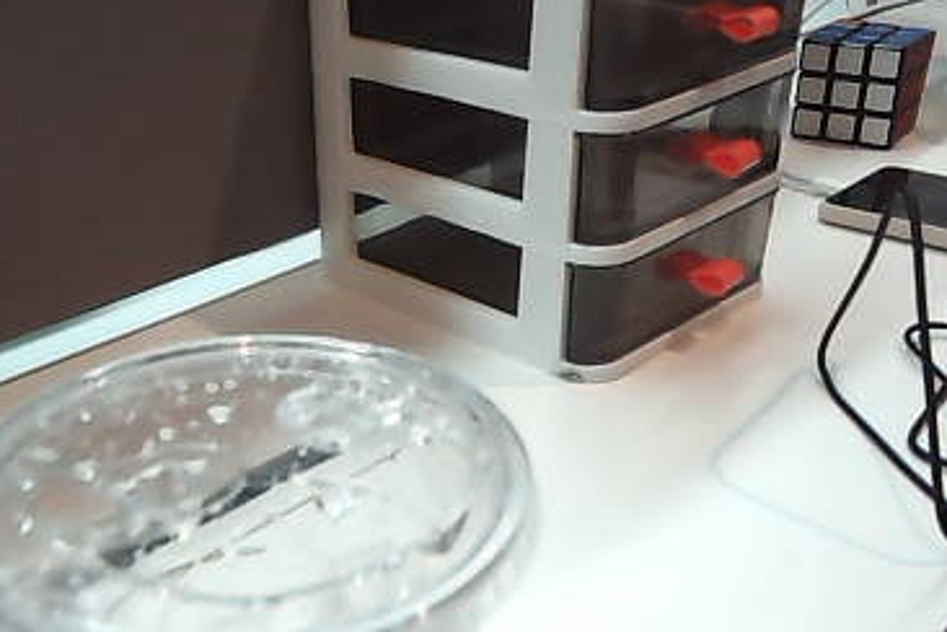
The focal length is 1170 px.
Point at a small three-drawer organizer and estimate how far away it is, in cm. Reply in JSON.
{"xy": [552, 68], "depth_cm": 41.2}
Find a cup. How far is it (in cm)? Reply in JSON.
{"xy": [236, 553], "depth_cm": 17.1}
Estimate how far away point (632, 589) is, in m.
0.348
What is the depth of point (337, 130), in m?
0.513
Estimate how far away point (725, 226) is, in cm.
47.8
